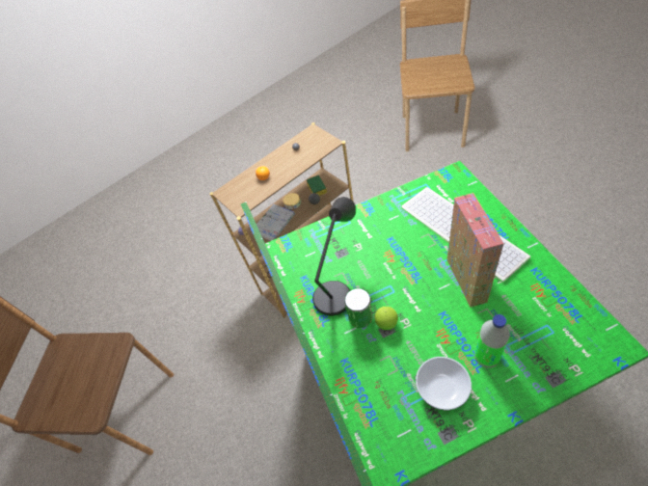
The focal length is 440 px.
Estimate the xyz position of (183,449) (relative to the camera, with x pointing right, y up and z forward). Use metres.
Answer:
(-0.669, -0.987, 2.121)

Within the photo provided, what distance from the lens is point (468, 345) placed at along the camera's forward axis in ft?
4.112

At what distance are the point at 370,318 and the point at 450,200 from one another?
0.557 m

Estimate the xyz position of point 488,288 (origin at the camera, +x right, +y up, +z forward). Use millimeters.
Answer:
(466, -129, 1255)

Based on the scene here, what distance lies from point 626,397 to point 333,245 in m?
1.539

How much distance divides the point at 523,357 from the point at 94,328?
7.767ft

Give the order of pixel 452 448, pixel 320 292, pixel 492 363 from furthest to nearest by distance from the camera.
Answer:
1. pixel 320 292
2. pixel 492 363
3. pixel 452 448

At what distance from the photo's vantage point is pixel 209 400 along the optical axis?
2.249 m

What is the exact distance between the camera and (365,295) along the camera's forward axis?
1.273 meters

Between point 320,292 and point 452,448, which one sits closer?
point 452,448

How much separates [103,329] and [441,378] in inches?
84.21

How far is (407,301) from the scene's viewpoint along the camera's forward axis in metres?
1.366

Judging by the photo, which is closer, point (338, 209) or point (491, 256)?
point (491, 256)

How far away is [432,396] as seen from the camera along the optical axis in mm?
1178

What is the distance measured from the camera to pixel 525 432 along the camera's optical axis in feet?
6.394

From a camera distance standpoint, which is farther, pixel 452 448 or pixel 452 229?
pixel 452 229

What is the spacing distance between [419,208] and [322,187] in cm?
73.3

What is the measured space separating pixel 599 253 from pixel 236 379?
206.5 cm

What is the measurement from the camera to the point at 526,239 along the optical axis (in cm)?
143.7

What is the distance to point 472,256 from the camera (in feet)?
3.870

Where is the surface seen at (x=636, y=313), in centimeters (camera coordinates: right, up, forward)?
(154.7, -35.0, 219.3)

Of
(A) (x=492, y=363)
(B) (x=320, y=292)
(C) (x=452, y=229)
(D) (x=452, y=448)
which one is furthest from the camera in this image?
(B) (x=320, y=292)

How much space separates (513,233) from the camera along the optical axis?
145.7 centimetres
